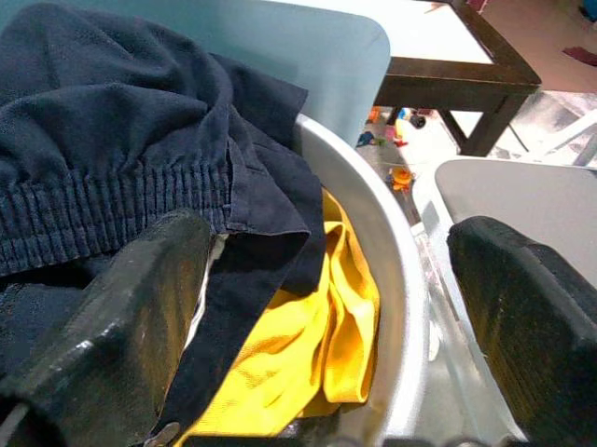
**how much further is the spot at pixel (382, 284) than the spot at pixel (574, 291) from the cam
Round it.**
0.18 m.

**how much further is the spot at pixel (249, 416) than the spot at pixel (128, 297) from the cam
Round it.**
0.13 m.

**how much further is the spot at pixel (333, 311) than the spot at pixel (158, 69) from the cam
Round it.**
0.08 m.

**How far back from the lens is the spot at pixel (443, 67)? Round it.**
0.68 m.

